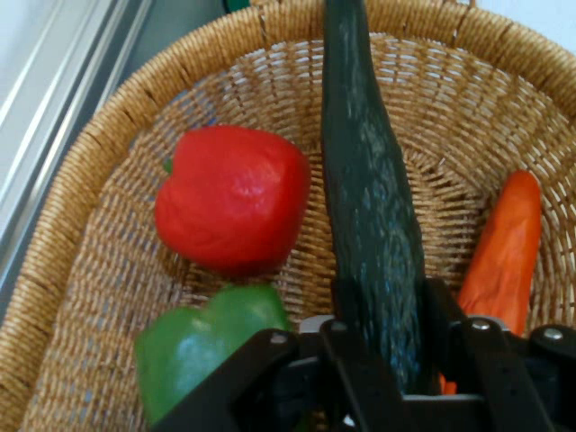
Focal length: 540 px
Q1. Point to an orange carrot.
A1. (504, 256)

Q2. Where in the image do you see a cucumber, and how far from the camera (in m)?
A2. (369, 199), 0.176 m

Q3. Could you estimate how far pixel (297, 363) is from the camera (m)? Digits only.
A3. 0.132

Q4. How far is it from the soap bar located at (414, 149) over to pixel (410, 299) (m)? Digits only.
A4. soap bar not found

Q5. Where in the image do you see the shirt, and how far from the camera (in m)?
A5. shirt not visible

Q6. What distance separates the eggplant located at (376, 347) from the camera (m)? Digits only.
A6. no eggplant in view

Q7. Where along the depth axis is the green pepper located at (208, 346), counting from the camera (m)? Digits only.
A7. 0.209

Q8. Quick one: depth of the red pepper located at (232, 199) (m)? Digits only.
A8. 0.232

